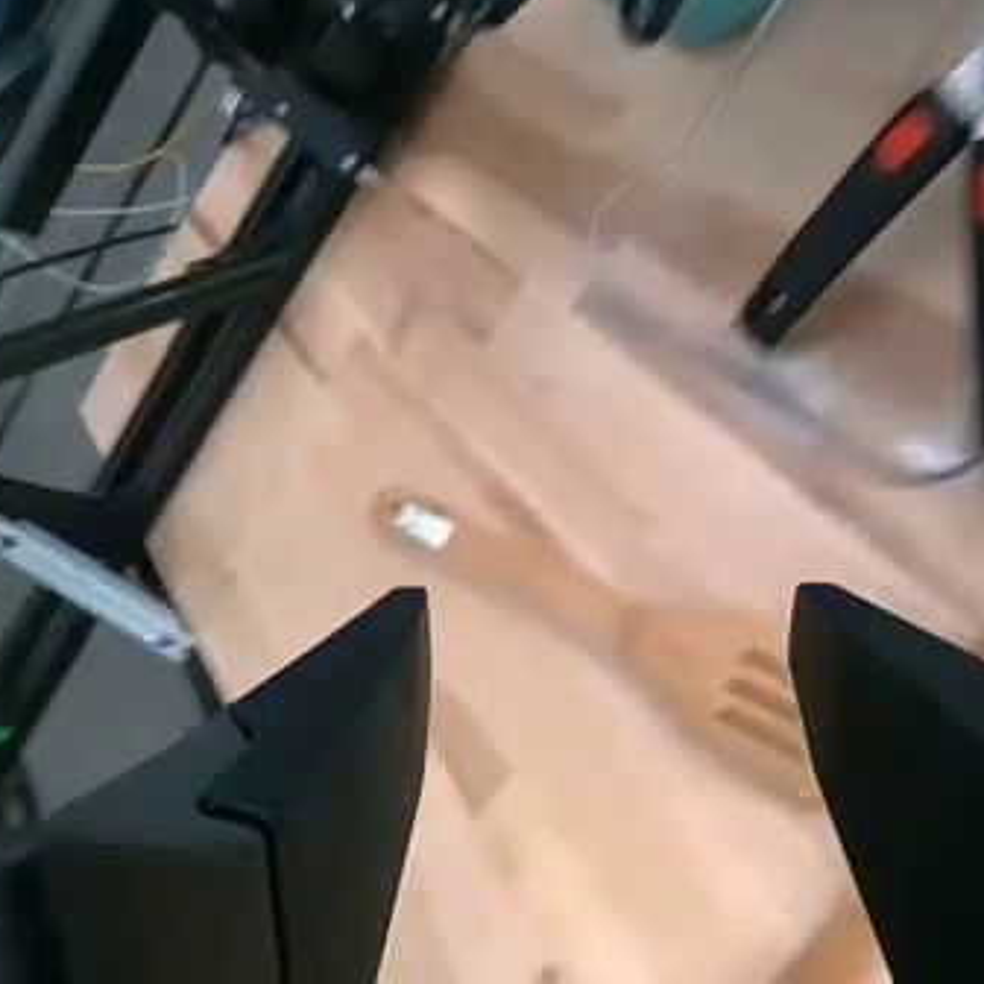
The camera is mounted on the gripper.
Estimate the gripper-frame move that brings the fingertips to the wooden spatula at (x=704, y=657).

2.2 in right, 6.1 in down, 9.2 in forward

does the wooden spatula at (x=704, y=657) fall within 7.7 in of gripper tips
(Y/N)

N

